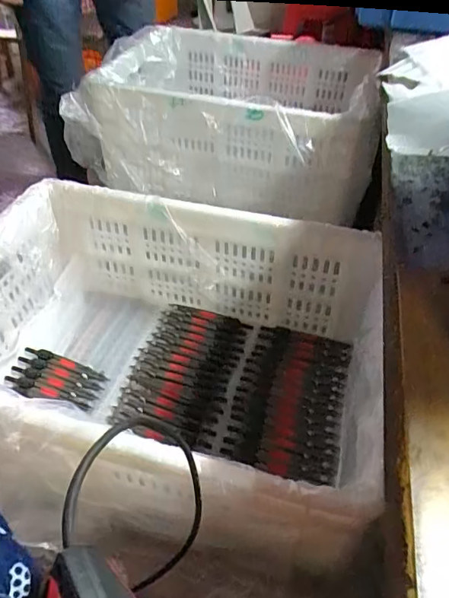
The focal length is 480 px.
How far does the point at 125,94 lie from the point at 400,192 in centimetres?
48.4

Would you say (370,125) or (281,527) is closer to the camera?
(281,527)

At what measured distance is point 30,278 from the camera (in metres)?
0.641

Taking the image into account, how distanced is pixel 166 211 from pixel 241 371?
0.756 ft

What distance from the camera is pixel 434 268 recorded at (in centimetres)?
33.3

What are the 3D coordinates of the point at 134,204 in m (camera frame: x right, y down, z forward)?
(-0.115, -0.121, 0.609)

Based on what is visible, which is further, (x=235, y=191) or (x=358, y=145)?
(x=235, y=191)

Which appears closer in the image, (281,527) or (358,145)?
(281,527)

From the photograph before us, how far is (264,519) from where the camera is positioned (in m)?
0.361

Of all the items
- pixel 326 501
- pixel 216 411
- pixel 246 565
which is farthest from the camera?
pixel 216 411

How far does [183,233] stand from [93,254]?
16.8 cm

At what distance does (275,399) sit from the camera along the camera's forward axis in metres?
0.602

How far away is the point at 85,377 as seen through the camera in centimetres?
63.0

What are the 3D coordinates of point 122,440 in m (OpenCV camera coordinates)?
(-0.078, 0.107, 0.362)

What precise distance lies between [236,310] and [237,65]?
1.970ft

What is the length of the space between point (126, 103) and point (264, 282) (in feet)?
1.166

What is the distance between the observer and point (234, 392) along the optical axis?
0.615m

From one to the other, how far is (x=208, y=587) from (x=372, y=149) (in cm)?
61.6

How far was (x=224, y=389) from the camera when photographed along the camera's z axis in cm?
61.5

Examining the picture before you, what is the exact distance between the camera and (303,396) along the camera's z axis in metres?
0.601

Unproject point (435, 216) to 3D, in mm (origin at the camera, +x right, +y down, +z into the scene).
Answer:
(171, -67, 387)

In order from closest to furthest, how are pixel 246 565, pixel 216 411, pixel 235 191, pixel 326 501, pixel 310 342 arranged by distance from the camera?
pixel 326 501 < pixel 246 565 < pixel 216 411 < pixel 310 342 < pixel 235 191

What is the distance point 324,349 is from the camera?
2.171 ft
